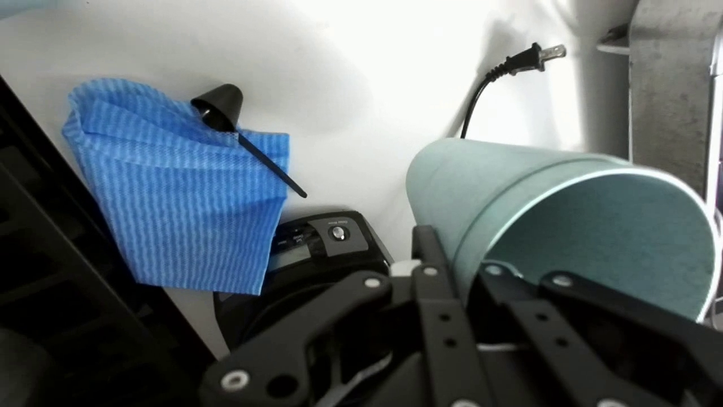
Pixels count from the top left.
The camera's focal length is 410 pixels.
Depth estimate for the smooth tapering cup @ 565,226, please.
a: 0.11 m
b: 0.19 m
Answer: b
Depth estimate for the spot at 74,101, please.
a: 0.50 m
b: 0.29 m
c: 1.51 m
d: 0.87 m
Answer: b
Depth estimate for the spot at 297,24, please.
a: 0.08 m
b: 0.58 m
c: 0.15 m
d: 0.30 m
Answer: d
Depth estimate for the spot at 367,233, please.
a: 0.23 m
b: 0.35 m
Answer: b
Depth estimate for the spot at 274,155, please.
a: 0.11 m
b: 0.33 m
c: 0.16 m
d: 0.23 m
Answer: b
